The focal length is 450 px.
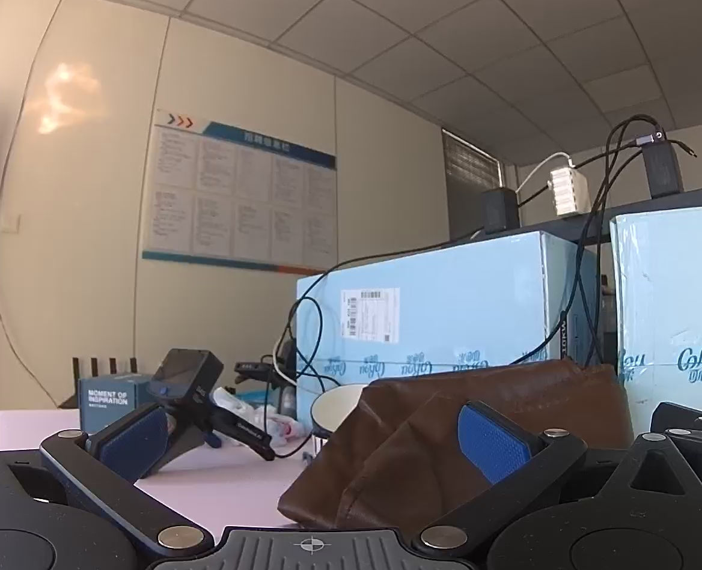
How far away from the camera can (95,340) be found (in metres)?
1.717

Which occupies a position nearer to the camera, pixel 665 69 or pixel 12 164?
pixel 12 164

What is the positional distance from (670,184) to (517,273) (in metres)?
0.208

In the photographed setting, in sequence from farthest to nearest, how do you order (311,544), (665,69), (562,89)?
(562,89) > (665,69) > (311,544)

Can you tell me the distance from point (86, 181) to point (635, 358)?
2.085m

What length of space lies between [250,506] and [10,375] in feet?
5.443

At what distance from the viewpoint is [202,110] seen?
85.55 inches

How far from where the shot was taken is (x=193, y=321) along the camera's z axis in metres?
2.046

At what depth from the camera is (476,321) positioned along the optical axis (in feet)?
1.620

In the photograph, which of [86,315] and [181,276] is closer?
[86,315]

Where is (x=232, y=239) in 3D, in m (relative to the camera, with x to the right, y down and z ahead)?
(-0.601, -0.232, 2.234)

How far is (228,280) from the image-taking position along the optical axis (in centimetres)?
219.0

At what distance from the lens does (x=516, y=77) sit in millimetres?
2780

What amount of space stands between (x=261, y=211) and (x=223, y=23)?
1158 millimetres

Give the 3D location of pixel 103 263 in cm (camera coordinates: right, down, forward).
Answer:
(-109.4, -10.0, 177.4)

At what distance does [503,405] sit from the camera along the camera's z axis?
0.341 metres

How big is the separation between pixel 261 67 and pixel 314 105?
422 millimetres

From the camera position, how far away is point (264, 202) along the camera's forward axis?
237.9cm

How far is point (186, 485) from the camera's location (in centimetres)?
44.5

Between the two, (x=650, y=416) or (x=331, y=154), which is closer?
(x=650, y=416)

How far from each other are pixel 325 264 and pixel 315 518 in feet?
7.708

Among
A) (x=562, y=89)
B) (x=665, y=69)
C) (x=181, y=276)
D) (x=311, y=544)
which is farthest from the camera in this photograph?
(x=562, y=89)

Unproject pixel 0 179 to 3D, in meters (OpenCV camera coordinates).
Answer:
(-1.496, -0.473, 1.465)
